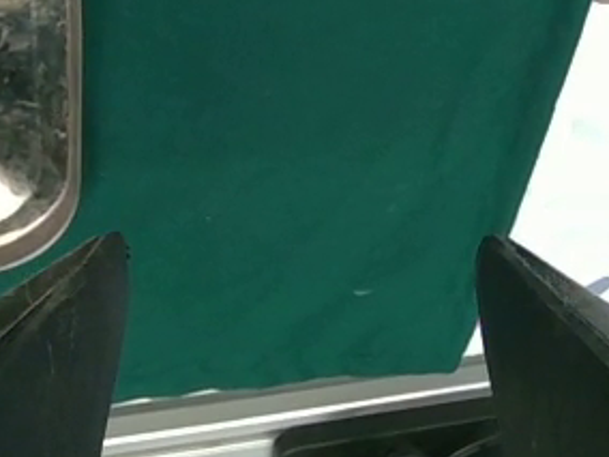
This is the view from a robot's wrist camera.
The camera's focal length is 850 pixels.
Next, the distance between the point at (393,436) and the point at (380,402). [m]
0.017

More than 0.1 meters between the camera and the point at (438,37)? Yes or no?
Yes.

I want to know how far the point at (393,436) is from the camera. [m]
0.369

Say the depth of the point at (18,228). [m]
0.232

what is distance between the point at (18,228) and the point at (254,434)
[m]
0.165

